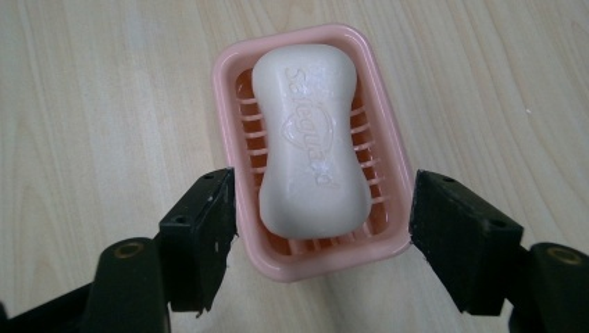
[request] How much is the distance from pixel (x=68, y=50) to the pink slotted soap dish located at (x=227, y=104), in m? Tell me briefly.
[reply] Somewhere around 0.12 m.
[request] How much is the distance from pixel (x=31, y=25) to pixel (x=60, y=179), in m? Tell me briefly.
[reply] Somewhere around 0.10 m.
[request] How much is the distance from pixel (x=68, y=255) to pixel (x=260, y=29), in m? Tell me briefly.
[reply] Somewhere around 0.17 m.
